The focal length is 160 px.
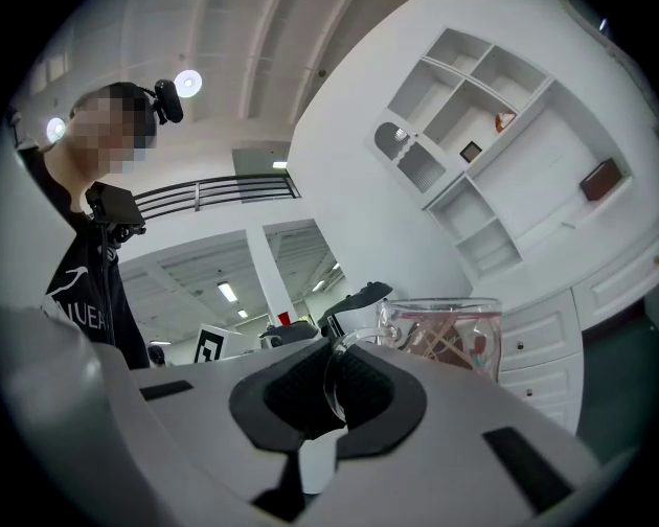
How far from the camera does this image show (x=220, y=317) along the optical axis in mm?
4445

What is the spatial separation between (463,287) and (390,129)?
3.693 ft

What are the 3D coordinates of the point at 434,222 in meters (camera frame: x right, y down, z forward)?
(0.575, -0.226, 0.753)

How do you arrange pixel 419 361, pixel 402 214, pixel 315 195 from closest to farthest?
pixel 419 361, pixel 402 214, pixel 315 195

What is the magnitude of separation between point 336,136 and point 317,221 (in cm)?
115.3

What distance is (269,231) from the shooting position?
2091 mm

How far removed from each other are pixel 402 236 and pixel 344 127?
1.25 meters

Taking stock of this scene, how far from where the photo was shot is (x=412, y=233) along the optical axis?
3.661 ft

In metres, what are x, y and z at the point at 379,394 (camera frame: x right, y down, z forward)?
(0.023, 0.063, 0.061)

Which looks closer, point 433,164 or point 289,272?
point 433,164

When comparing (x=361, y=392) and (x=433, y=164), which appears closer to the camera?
(x=361, y=392)

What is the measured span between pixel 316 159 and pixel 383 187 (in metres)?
1.17

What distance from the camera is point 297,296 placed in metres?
6.23

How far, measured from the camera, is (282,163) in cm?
314.8

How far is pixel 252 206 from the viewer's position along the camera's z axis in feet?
6.54

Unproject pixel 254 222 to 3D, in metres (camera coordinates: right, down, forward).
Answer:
(-0.970, -0.533, 1.908)

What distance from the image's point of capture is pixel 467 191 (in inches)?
28.32

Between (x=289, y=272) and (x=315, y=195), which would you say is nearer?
(x=315, y=195)

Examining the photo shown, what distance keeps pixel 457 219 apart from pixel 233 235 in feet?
7.28

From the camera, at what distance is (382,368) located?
65mm

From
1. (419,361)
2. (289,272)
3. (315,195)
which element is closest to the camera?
(419,361)

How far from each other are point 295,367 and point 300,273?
191.92 inches

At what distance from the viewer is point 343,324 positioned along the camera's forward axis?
110.6cm
